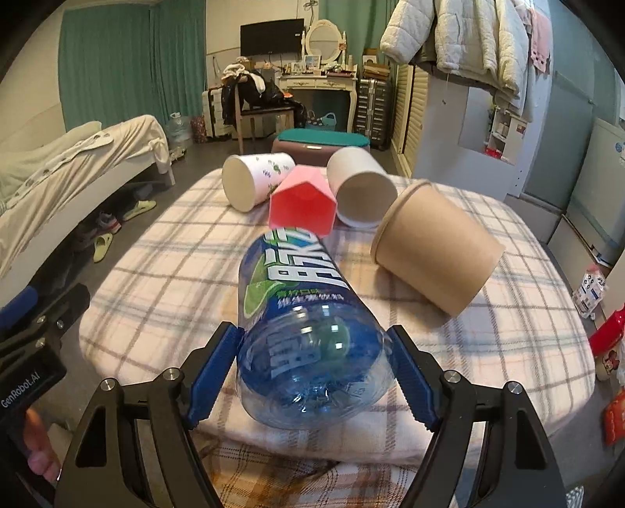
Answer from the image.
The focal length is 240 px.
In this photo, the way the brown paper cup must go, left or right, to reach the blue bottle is left.
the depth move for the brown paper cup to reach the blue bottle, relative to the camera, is closer
